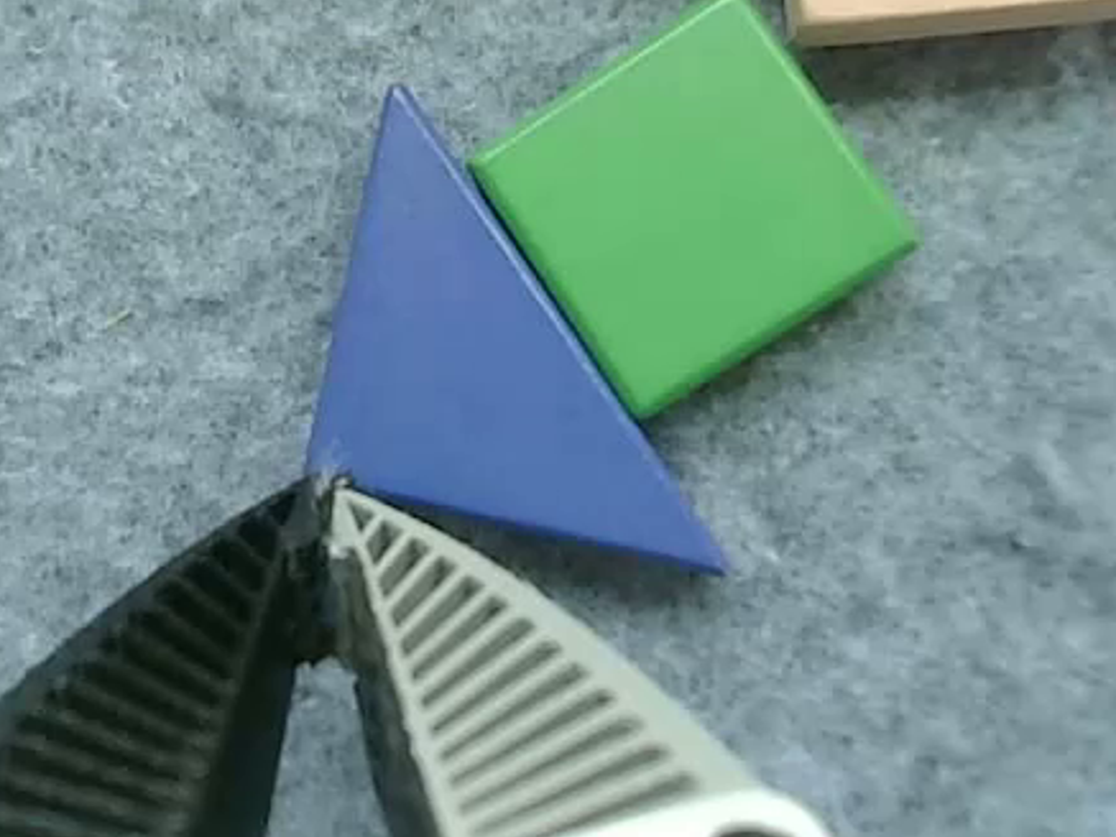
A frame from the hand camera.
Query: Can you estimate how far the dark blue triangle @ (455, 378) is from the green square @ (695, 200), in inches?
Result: Close to 1.3in.
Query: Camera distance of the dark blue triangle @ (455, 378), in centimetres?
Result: Estimated at 12.6cm.
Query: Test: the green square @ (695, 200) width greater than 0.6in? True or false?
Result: true
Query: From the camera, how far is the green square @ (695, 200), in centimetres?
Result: That's 12.3cm.
